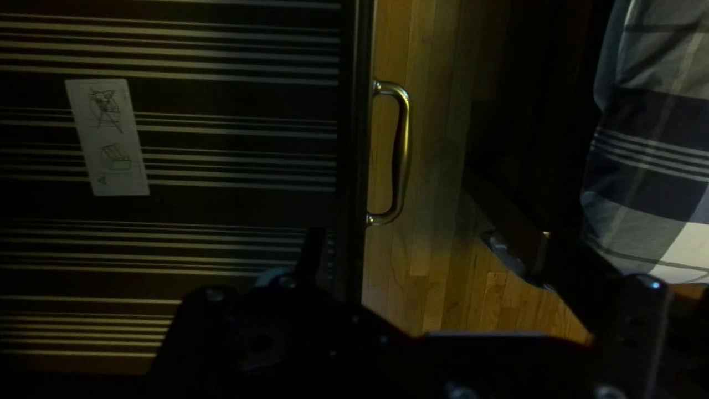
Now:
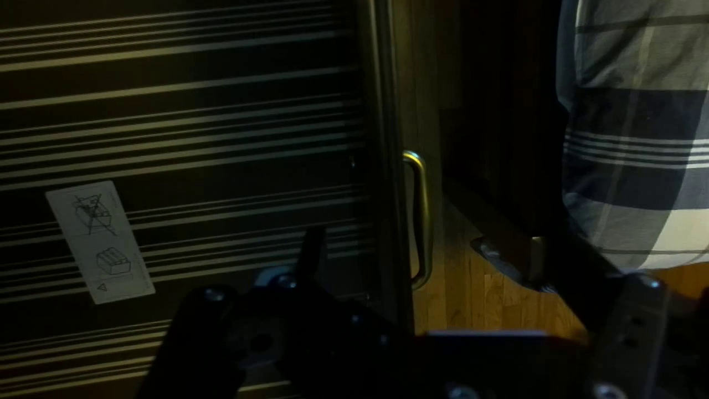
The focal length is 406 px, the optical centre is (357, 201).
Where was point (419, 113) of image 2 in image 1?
[452, 100]
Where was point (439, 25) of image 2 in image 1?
[487, 16]
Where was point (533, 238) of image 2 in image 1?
[543, 233]
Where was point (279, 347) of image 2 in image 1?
on the gripper
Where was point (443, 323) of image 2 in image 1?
[439, 313]
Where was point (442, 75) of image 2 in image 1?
[481, 66]
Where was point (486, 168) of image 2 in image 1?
[509, 162]
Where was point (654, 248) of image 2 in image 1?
[663, 259]
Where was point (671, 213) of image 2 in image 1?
[686, 225]
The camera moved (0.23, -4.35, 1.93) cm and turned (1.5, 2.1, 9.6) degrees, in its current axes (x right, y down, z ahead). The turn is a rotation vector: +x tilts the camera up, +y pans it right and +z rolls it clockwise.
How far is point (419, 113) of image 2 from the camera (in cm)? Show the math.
In image 1: (452, 100)
Lens distortion: small
With the camera's turn undone = (452, 100) rotated by (-1.5, -2.1, -9.6) degrees = (419, 99)
Shift in y = 99 - 113 = -14 px
Pixels from centre = 99 - 201 = -102 px
Depth = (focal length · move down - pixels from centre · move ahead) / shift = (406 · (-4.35) - (-102) · 1.93) / (-14) = (-1766.1 - (-196.86)) / (-14) = -1569.24 / (-14) = 112.1 cm
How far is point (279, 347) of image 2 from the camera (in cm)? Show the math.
In image 1: it moves with the camera, so can't triangulate
Estimated depth ≈ 11.8 cm
